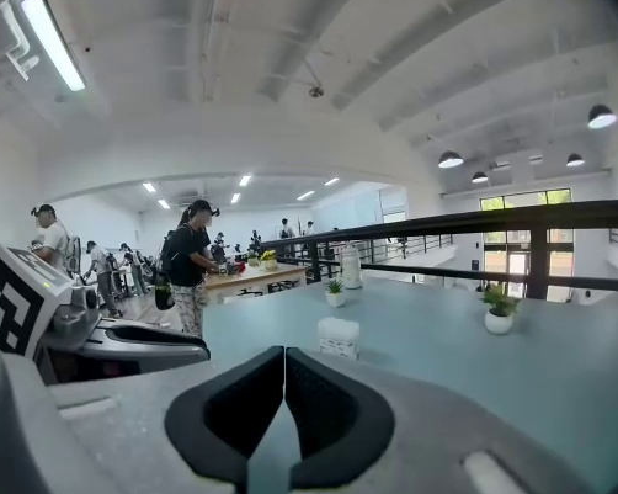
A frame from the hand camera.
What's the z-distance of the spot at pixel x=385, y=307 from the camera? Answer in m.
0.54m
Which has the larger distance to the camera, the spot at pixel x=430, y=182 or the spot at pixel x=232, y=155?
the spot at pixel x=430, y=182
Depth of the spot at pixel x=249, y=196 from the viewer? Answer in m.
5.10m
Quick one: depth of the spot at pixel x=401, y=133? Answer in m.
4.47m
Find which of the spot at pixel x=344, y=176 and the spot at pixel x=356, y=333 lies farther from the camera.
the spot at pixel x=344, y=176
